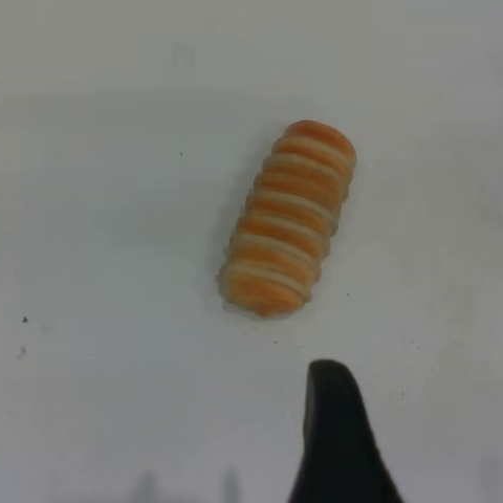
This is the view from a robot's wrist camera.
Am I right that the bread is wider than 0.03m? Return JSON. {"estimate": true}
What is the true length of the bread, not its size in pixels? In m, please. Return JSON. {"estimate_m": 0.130}
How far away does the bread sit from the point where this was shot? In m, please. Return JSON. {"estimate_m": 0.383}
